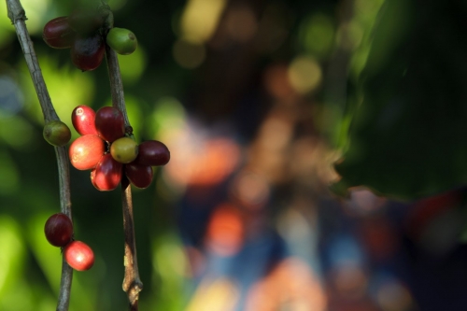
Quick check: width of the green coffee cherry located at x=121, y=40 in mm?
13 millimeters
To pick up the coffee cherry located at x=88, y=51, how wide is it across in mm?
14 millimeters
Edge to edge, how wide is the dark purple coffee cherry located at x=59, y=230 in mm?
12 millimeters
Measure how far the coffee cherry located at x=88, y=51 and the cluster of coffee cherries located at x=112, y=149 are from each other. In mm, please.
45 millimeters
